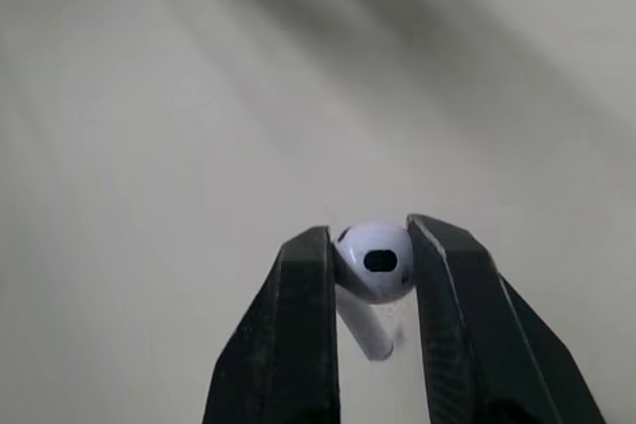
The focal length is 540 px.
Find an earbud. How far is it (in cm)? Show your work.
Pixel: (374, 251)
Edges: (372, 222), (376, 303)
Size in the image = √((376 - 372)² + (303 - 222)²) = 81 px
Real size ≈ 1.4 cm
Distance = focal length · real size / size in the image = 540 · 1.4 / 81 = 9.3 cm
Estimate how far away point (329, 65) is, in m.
0.22
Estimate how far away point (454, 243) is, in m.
0.08
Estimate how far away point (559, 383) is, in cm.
6.3
